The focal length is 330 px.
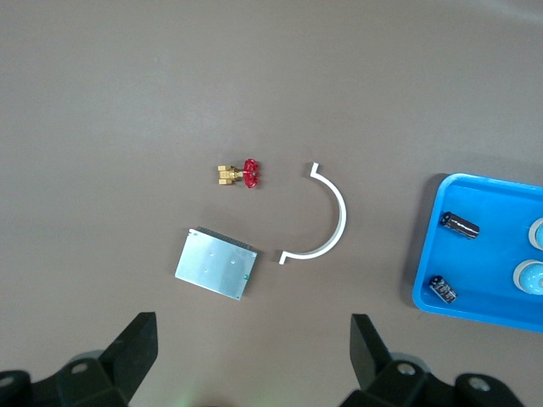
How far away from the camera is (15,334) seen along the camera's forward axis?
0.676 meters

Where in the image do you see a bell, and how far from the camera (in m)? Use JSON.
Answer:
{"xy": [530, 275], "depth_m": 0.585}

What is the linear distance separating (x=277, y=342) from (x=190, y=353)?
0.181 metres

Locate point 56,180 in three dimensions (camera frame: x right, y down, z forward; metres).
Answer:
(-0.421, -0.052, 0.630)

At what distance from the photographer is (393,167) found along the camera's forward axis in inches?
23.87

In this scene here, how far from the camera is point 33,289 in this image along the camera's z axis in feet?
2.172

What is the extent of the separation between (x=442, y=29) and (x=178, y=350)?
2.578 feet

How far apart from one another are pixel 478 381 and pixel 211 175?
1.853 ft

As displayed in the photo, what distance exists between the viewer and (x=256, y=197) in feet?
2.042

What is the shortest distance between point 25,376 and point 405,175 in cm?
60.9

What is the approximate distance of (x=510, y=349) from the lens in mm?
647

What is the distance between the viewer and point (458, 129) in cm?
59.3

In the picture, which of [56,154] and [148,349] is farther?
[56,154]

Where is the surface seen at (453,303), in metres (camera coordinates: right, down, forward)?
(0.341, 0.184, 0.620)

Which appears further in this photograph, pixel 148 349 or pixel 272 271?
pixel 272 271

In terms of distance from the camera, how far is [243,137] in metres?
0.609

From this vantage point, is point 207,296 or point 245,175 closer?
point 245,175

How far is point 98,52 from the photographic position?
59.6 cm

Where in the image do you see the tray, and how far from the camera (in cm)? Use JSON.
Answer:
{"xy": [484, 253], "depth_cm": 62.0}
